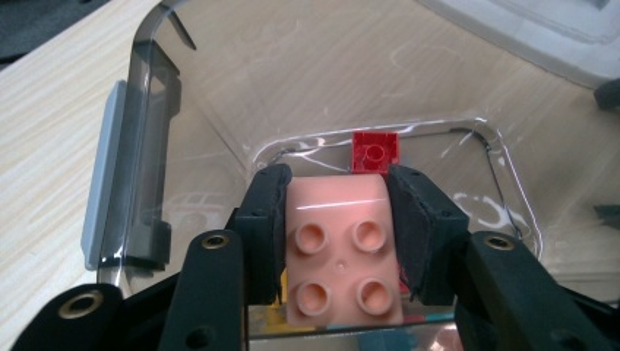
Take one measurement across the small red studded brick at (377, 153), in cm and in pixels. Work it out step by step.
True size ≈ 3.1 cm
Edges: (353, 152), (399, 154)
Size in the image = √((399 - 353)² + (154 - 152)²) = 46 px
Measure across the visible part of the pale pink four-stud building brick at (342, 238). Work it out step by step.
True size ≈ 4.2 cm
Edges: (340, 175), (345, 324)
Size in the image = √((345 - 340)² + (324 - 175)²) = 149 px
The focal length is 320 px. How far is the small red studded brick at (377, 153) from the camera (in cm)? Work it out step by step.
Depth = focal length · true size / size in the image = 320 · 3.1 / 46 = 21.6 cm
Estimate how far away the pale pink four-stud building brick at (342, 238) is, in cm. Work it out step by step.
Depth = focal length · true size / size in the image = 320 · 4.2 / 149 = 9.0 cm
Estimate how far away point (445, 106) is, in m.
0.262
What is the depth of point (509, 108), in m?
0.256
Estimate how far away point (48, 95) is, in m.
0.303
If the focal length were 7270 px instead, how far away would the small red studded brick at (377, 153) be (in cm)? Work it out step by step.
Depth = focal length · true size / size in the image = 7270 · 3.1 / 46 = 489.9 cm
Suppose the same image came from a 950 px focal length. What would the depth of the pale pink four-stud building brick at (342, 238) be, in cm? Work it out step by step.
Depth = focal length · true size / size in the image = 950 · 4.2 / 149 = 26.8 cm
